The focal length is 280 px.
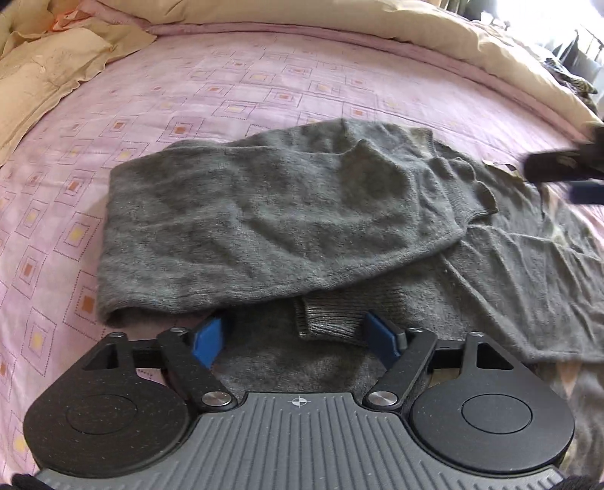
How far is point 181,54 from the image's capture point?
13.40 inches

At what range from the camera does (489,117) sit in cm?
32.9

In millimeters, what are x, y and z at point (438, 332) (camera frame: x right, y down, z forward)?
(77, 44, 138)

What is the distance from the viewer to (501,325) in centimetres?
14.4

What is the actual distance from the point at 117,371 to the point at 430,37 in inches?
24.86

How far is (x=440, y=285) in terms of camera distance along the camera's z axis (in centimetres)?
15.7

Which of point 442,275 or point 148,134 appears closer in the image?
point 442,275

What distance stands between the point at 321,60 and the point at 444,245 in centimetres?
33.5

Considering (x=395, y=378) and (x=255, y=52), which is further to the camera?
(x=255, y=52)

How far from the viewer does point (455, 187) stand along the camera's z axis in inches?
7.93

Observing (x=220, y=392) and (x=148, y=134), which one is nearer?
(x=220, y=392)

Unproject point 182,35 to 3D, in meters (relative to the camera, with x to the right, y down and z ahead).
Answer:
(-0.235, -0.438, 0.404)

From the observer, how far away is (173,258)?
14.3 cm

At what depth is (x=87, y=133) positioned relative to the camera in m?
0.22

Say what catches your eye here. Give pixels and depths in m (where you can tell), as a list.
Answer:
- pink patterned bedsheet (150, 112): 0.243 m
- ribbed cuff (332, 320): 0.134 m
- grey knitted sweater (286, 210): 0.169 m
- cream pillow (41, 75)

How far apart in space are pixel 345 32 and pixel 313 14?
0.07 m

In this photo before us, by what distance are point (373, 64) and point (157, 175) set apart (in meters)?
0.38

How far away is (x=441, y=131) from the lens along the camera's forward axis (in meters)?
0.27
